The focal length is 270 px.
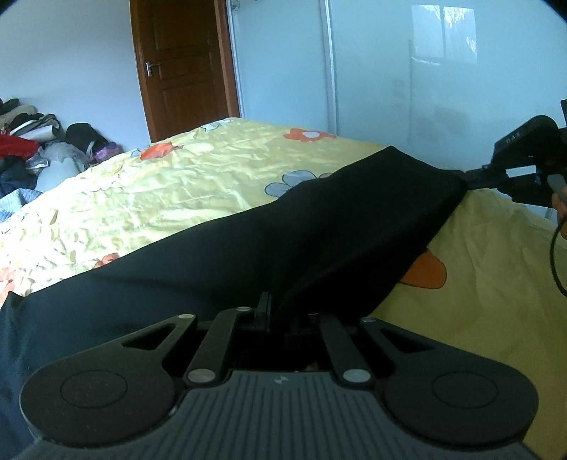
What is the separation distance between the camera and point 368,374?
0.195ft

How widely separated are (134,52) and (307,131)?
7.320 ft

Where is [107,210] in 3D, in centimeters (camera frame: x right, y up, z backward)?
(-24.5, 4.1, -31.4)

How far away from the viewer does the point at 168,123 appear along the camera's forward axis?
2.077 meters

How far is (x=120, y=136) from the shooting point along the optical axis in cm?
188.5

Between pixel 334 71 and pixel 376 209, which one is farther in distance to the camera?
pixel 334 71

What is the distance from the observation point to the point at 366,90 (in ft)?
2.253

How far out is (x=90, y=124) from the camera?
1660 mm

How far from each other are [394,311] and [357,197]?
11.9 centimetres

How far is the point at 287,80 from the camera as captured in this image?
962 mm

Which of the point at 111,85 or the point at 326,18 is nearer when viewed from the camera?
the point at 326,18

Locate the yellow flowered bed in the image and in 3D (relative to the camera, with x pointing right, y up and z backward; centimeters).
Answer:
(160, 191), at (-16.8, 6.6, -33.5)

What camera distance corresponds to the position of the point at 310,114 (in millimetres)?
948

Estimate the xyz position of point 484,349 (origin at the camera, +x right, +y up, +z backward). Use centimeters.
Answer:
(13.0, -7.1, -11.9)

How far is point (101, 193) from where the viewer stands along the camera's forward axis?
367 millimetres

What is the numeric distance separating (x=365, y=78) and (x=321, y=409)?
84.9 centimetres

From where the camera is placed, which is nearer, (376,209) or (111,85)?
(376,209)

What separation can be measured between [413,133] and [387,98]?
13.0 centimetres
